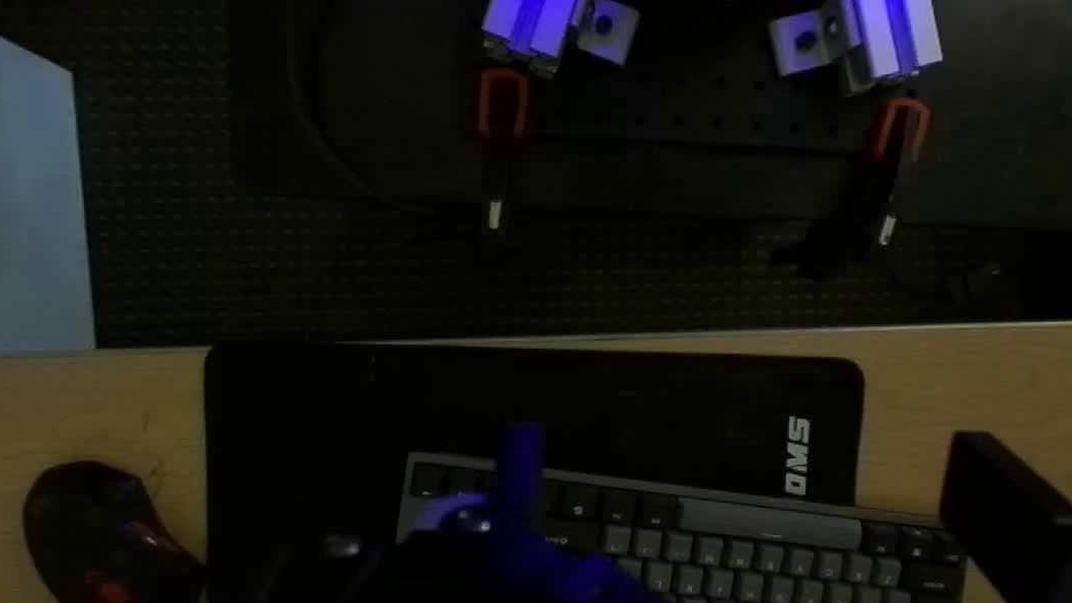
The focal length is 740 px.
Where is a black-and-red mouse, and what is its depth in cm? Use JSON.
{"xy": [110, 552], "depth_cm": 40.9}
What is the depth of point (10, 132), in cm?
108.3
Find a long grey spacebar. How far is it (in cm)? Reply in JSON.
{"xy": [771, 522], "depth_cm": 45.2}
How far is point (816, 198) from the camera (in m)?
0.495
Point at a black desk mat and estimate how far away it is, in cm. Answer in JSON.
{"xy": [591, 401], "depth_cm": 45.6}
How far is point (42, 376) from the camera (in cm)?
42.1
